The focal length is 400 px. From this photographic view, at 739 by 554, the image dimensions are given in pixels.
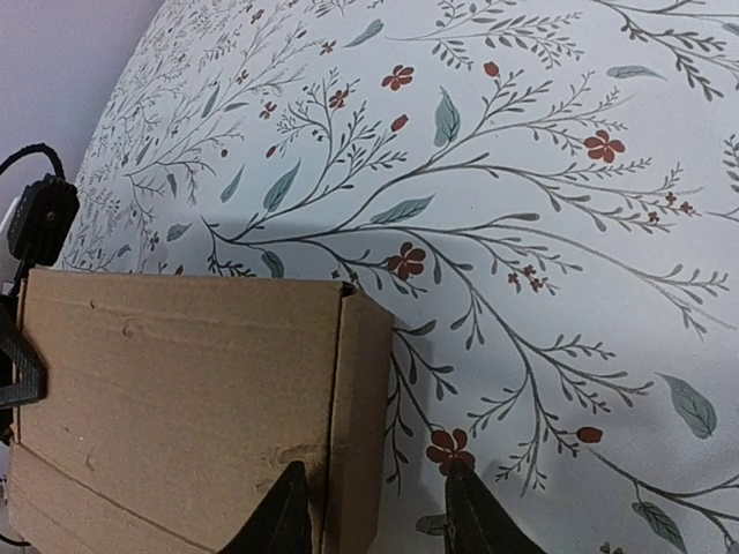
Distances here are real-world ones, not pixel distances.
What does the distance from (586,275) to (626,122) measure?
61 millimetres

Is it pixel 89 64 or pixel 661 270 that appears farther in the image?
pixel 89 64

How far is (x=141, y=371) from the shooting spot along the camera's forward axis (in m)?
0.12

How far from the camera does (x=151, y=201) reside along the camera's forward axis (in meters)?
0.29

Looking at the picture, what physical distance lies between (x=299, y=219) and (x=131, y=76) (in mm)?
494

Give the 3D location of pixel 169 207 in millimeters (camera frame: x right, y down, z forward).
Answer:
(-152, -51, 267)

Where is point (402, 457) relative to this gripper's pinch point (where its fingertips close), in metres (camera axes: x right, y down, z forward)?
(0.010, 0.015, 0.042)

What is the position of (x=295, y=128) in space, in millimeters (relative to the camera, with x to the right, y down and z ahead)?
(-43, -82, 209)

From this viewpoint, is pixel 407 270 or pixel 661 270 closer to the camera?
pixel 661 270

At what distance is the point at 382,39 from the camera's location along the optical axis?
19.2cm

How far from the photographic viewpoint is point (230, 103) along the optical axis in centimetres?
25.8

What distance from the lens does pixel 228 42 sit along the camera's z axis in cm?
29.6

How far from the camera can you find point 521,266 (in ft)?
0.42

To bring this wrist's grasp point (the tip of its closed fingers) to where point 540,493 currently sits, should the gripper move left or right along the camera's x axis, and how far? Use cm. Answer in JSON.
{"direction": "right", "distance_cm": 5.4}

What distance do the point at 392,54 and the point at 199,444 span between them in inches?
7.74

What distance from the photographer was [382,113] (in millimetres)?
178

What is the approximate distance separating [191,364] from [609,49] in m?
0.20

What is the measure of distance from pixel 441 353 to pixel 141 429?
110mm

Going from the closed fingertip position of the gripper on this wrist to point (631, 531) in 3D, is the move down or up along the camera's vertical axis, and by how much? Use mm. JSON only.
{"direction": "down", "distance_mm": 29}

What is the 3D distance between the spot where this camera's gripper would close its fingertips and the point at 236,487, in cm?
4.3

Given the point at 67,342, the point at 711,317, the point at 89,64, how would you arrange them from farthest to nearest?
the point at 89,64 > the point at 67,342 > the point at 711,317

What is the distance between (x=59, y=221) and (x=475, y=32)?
0.836 ft

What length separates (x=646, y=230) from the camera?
109 millimetres

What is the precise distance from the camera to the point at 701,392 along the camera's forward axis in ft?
0.29

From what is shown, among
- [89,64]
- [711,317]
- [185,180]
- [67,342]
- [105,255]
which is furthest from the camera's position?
[89,64]

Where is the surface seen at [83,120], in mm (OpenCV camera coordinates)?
(-481, -258, 502)
